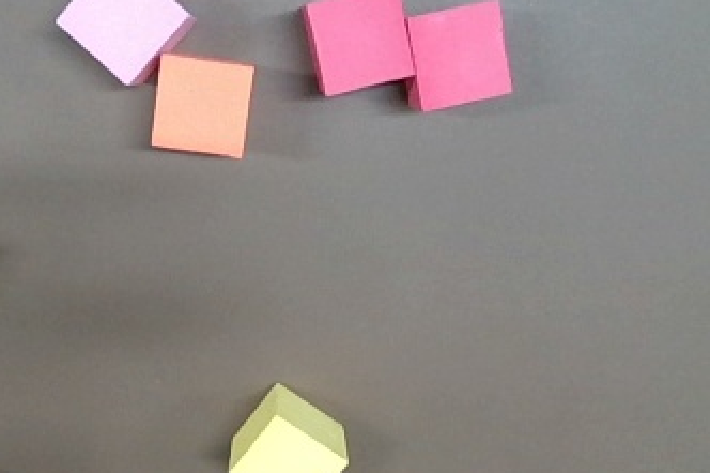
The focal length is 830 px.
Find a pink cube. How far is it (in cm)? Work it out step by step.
Pixel: (358, 31)
Opposite edges: (313, 50), (404, 29)
Span in the image = √((404 − 313)² + (50 − 29)²) = 93 px
True span ≈ 5.8 cm
Distance = focal length × true span ÷ span in the image = 830 × 5.8 ÷ 93 = 51.8 cm
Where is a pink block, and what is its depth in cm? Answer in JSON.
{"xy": [125, 20], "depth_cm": 51.2}
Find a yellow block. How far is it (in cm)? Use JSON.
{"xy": [291, 444], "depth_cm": 58.2}
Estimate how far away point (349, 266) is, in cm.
61.2
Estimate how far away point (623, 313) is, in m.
0.616
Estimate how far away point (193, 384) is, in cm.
63.4
